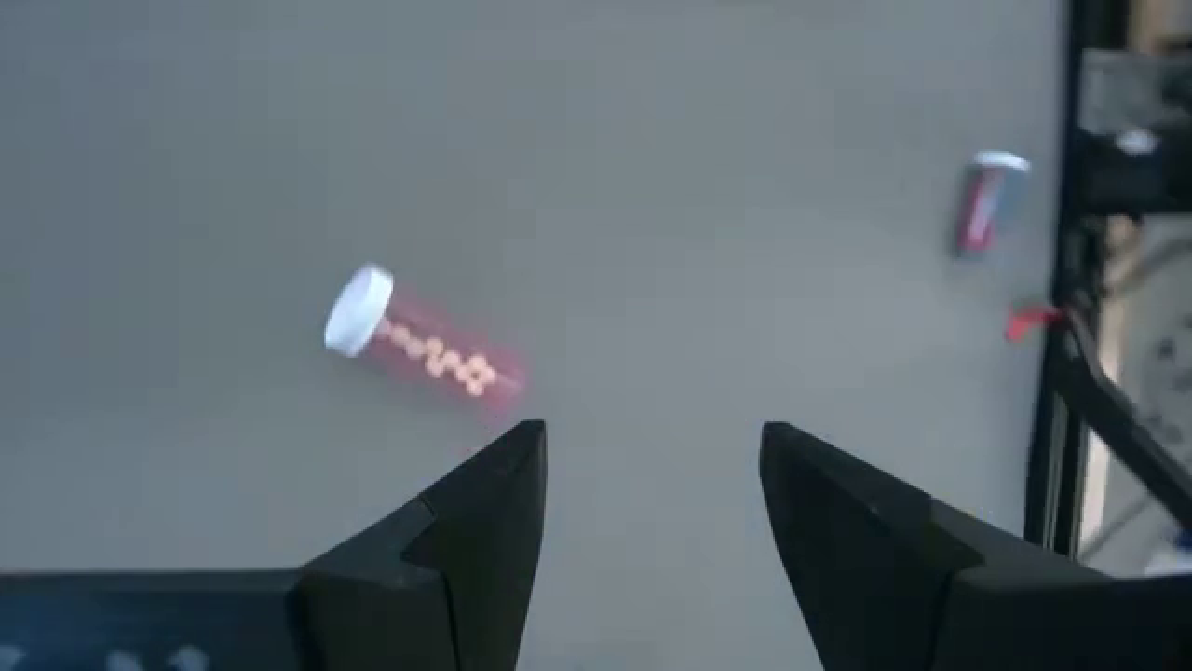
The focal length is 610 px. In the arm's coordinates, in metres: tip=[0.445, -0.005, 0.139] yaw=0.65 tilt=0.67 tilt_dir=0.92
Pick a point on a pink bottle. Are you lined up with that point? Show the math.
Pink bottle: at (418, 349)
Where the gripper would land if lowered vertically: (417, 347)
Error right in the picture ≈ 0.000 m
Error up in the picture ≈ -0.001 m
Picture right, in the arm's axes = (cos(yaw), sin(yaw)) = (cos(0.65), sin(0.65)) = (0.796, 0.605)
Picture up, in the arm's axes = (-sin(yaw), cos(yaw)) = (-0.605, 0.796)
Move = error right × picture right + error up × picture up = 0.000 × (0.796, 0.605) + (-0.001) × (-0.605, 0.796) = (0.001, -0.001) m
Goal = tip + move = (0.445, -0.005) + (0.001, -0.001) = (0.446, -0.006) m
Distance to move = √(0.001² + (-0.001)²) = 0.001 m
Lined up (within 0.02 m)? 0.001 < 0.02, so yes
